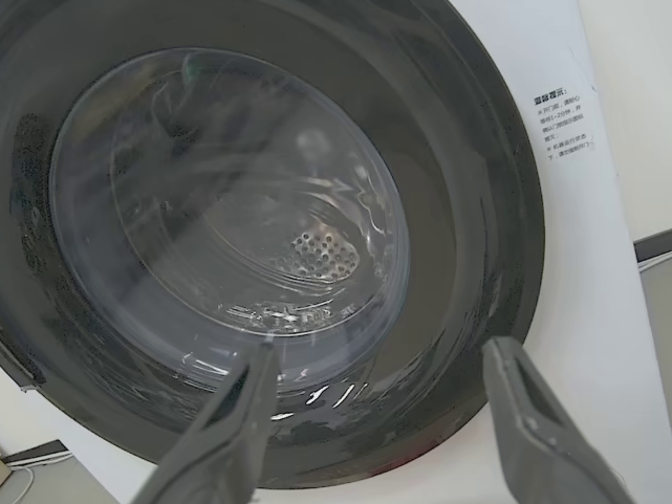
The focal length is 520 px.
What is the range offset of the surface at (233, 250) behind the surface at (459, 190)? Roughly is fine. 13 cm
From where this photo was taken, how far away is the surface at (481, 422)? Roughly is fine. 45 cm
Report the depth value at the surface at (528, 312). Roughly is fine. 35 cm
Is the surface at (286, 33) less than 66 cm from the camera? Yep
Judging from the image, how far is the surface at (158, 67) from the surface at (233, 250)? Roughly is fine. 16 cm
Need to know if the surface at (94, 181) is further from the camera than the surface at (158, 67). Yep
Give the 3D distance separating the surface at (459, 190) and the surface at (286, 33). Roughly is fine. 14 cm
